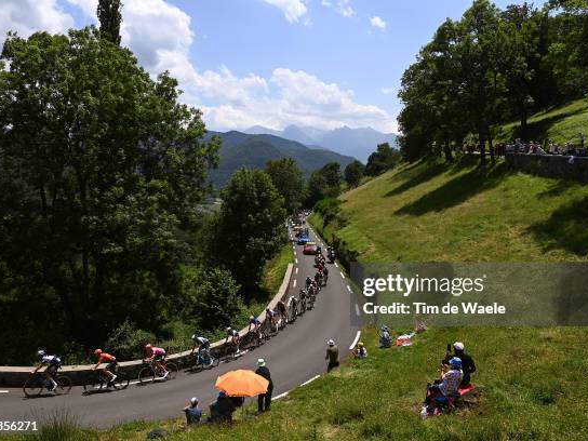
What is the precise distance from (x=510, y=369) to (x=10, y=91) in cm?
2421

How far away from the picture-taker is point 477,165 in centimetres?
4657

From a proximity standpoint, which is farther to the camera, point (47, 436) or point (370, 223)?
point (370, 223)

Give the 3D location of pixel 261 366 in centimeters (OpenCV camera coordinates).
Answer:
(-104, 462, 1463)

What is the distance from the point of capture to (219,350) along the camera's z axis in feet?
73.8

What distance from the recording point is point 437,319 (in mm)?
22471

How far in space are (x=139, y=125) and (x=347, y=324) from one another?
16.7 metres

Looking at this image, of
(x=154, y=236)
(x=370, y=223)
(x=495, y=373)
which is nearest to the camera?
(x=495, y=373)

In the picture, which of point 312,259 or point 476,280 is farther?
point 312,259

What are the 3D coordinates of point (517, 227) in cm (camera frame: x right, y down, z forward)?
(1338, 42, 2792)

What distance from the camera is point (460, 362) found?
1145cm

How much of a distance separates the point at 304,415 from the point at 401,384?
10.6ft

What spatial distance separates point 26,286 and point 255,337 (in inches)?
490

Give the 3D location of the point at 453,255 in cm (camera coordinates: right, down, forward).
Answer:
(975, 215, 2844)

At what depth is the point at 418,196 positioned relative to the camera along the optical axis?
161 ft

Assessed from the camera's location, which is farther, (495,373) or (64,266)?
(64,266)

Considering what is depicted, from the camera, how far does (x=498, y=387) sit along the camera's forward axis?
39.9ft

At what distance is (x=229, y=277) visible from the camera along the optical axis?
100ft

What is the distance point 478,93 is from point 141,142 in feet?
91.9

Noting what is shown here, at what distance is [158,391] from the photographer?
17.2 m

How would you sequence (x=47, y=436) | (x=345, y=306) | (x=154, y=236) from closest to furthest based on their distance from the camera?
(x=47, y=436), (x=154, y=236), (x=345, y=306)

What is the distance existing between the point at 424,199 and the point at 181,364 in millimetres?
32404

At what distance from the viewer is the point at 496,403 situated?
36.5 ft
